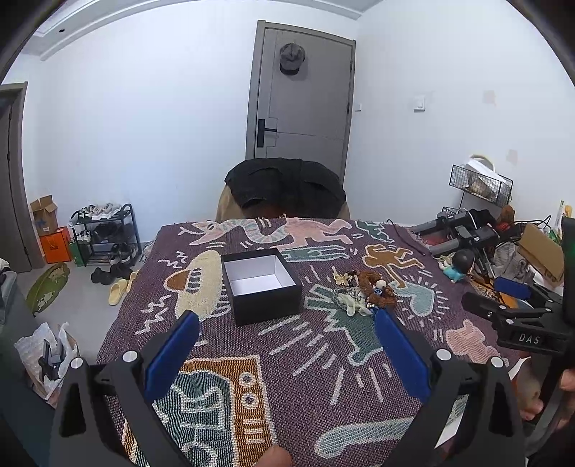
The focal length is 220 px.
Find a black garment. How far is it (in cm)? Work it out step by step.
Location: (300, 187)
Edge pixels: (225, 177), (345, 194)
Span in the image = √((345 − 225)² + (194 − 177)²) = 121 px
Real span ≈ 47.6 cm
Distance from the camera = focal length × real span / span in the image = 220 × 47.6 / 121 = 86.5 cm
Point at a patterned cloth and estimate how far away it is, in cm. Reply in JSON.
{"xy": [310, 382], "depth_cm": 23.6}
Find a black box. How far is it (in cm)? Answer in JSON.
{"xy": [256, 294], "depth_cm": 29.7}
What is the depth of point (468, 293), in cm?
15.0
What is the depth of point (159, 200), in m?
1.634
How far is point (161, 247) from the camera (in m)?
0.480
